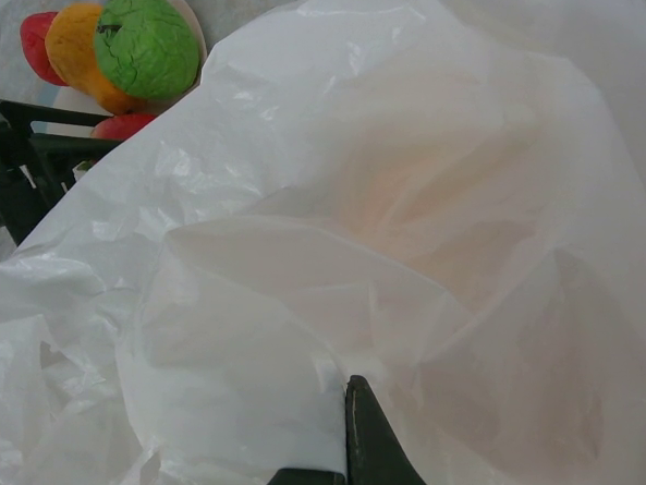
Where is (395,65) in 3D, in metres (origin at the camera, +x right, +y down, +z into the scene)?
(0.035, -0.085, 0.204)

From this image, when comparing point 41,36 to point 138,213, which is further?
point 41,36

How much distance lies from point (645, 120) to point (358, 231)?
13.6 centimetres

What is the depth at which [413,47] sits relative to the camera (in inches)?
7.97

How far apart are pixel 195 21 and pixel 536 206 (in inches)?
11.57

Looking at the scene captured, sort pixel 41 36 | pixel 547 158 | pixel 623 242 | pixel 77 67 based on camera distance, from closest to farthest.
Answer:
pixel 623 242 → pixel 547 158 → pixel 77 67 → pixel 41 36

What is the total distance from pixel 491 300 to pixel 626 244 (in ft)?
0.196

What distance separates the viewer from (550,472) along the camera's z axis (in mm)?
176

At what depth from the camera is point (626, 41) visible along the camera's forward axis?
0.605ft

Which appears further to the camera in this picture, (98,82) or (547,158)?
(98,82)

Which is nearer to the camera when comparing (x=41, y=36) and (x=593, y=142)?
(x=593, y=142)

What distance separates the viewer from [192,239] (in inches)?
7.57

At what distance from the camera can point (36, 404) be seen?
0.183m

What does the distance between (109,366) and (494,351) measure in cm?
17.1

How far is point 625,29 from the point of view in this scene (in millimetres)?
186

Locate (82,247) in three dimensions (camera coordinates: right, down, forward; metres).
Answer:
(-0.114, 0.003, 0.205)

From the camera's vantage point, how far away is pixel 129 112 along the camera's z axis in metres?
0.348

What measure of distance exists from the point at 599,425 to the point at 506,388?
0.038 m

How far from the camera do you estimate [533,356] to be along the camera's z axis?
0.185 metres

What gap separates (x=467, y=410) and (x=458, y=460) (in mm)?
21

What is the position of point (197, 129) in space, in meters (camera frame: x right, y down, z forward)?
(-0.062, -0.056, 0.213)

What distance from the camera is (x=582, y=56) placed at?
0.191 metres

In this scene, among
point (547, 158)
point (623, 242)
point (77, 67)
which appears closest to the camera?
point (623, 242)
